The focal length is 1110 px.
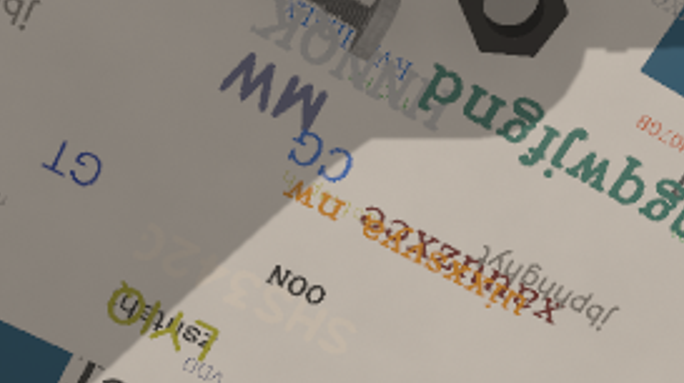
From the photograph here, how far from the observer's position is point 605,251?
33.6 cm

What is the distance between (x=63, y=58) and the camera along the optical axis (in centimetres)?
32.2

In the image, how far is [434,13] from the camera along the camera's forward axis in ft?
1.023

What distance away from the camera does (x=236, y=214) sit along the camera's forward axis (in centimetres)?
33.7

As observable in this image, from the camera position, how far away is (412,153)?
0.327 metres

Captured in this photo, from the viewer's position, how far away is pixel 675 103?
1.042 ft
